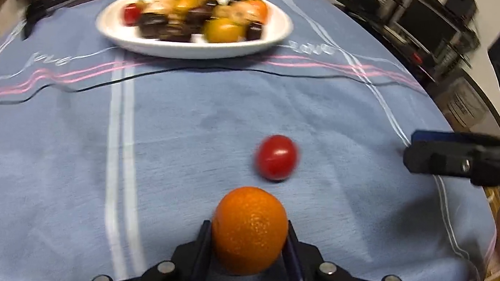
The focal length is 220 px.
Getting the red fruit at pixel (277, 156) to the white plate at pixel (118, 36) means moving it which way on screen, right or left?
left
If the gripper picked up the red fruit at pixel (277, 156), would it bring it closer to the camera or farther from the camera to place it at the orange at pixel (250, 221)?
closer
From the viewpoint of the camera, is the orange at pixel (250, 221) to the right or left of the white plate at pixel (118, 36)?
right
